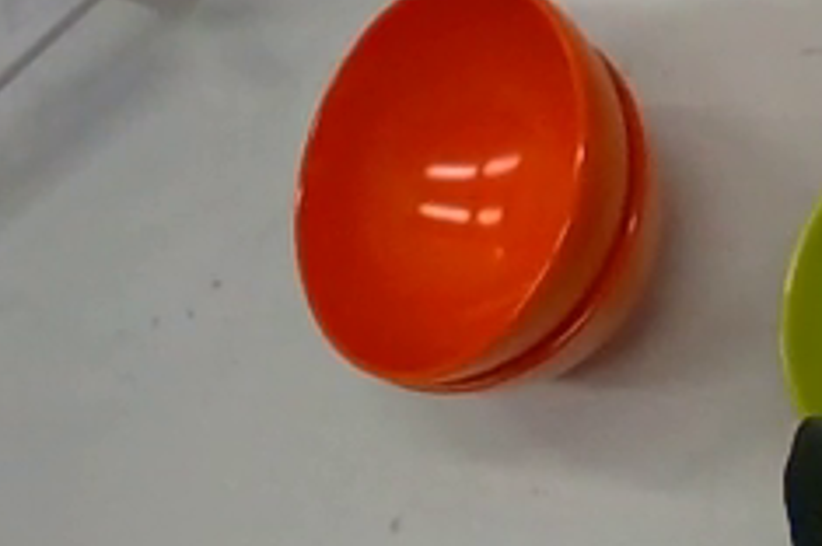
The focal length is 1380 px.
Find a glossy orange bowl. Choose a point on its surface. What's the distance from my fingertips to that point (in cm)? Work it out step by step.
Where the fingertips would meet: pixel (378, 411), depth ≈ 14.9 cm
Glossy orange bowl: pixel (459, 197), depth ≈ 40.2 cm
Forward = object depth - fingertip depth = 40.2 - 14.9 = 25.3 cm
Right of the fingertips ≈ 2.1 cm
Down from the fingertips ≈ -3.2 cm
Straight-line distance = √(forward² + right² + down²) = √(25.3² + 2.1² + (-3.2)²) = 25.6 cm
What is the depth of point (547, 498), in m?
0.41
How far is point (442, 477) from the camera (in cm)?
43.1
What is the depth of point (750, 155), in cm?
40.1
